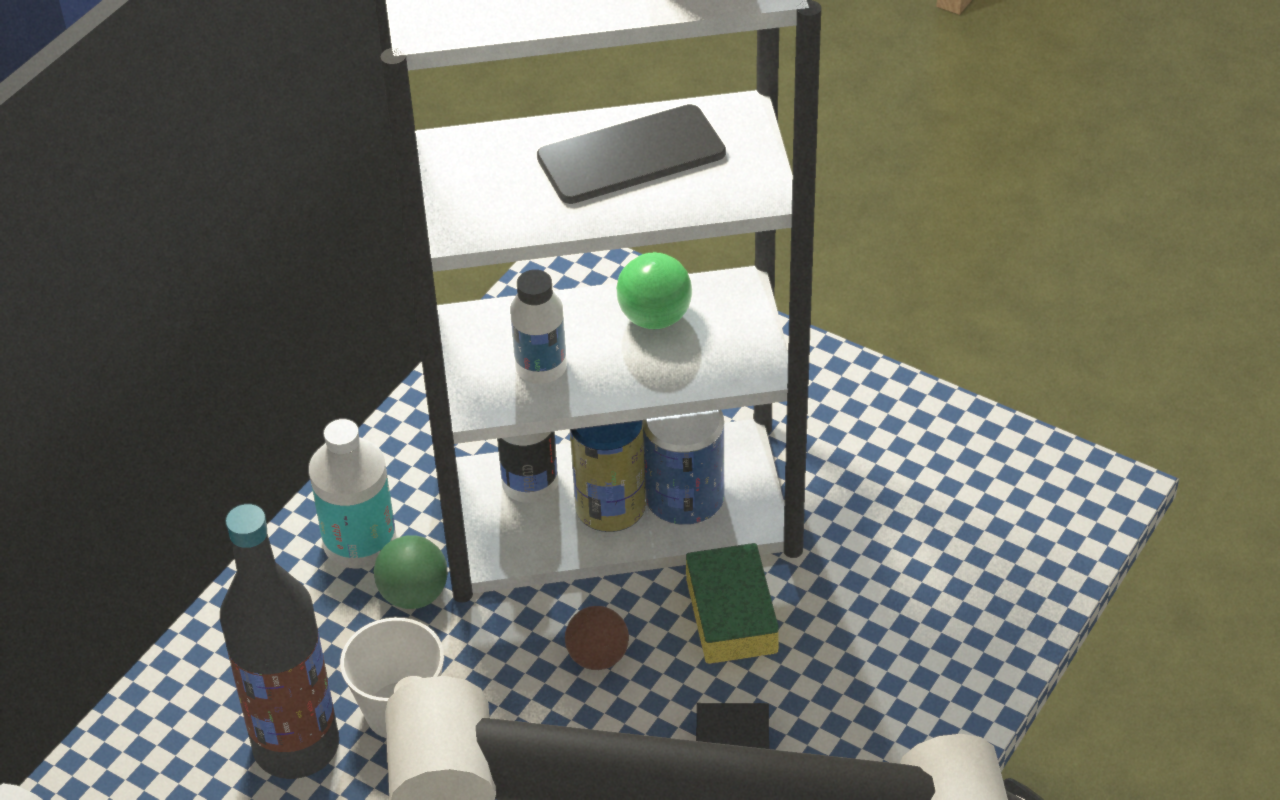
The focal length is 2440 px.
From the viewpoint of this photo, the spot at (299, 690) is 2.0 meters away.
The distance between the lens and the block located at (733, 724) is 2.1 meters.
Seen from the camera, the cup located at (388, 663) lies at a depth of 2.1 meters.
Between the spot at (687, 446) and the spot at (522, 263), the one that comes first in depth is the spot at (687, 446).
